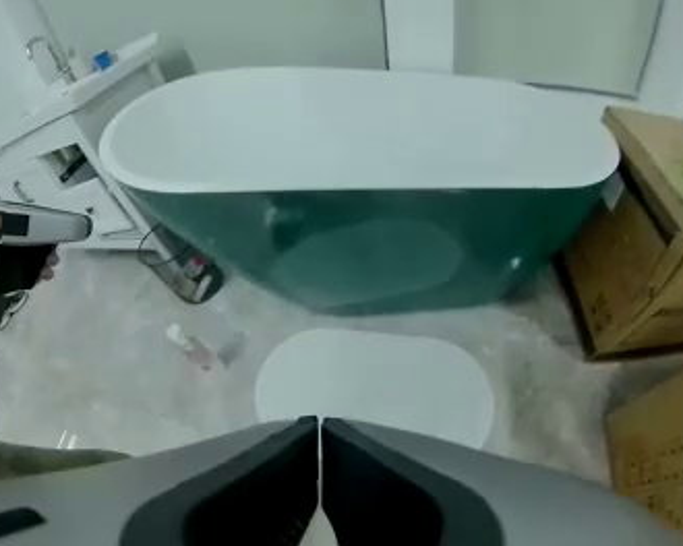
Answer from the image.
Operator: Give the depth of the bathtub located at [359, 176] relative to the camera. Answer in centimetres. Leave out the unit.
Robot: 55.3
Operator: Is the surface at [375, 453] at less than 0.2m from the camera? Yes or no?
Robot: yes
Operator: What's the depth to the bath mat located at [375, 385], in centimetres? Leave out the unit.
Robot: 91.1
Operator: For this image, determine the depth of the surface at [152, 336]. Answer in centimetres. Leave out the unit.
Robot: 108.6
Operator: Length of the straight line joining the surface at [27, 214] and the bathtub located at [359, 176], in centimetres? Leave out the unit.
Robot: 48.7
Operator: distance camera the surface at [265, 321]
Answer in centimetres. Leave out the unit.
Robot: 108.4
